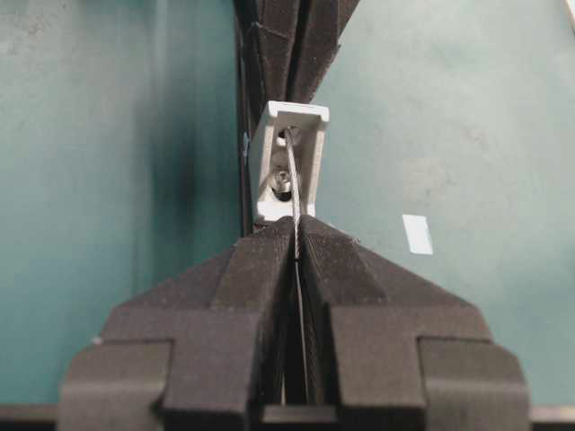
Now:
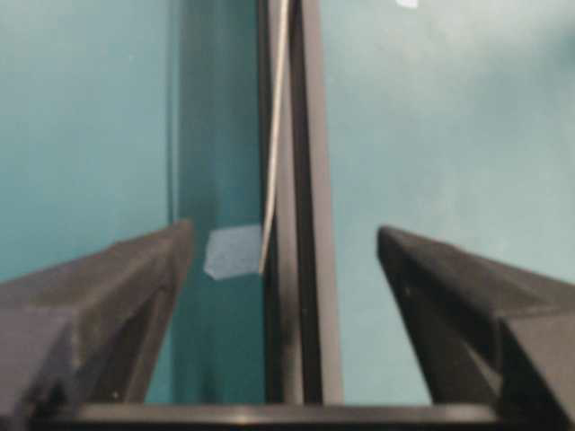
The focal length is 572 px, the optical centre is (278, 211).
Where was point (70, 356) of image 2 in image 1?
on the gripper
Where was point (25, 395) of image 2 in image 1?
on the gripper
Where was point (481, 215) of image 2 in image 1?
out of view
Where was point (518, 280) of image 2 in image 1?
on the gripper
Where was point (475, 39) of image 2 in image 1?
[504, 284]
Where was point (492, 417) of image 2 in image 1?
on the gripper
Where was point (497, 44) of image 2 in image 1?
[530, 287]
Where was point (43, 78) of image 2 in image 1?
out of view
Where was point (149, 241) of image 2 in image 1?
on the gripper
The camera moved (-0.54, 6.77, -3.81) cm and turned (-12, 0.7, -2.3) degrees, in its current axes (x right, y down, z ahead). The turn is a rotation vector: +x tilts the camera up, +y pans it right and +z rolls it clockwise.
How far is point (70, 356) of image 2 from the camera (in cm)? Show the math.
Same point in image 1: it moves with the camera, so can't triangulate
Estimated depth: about 8.8 cm
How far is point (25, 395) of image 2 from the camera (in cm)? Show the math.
Same point in image 1: it moves with the camera, so can't triangulate
Estimated depth: about 8.3 cm
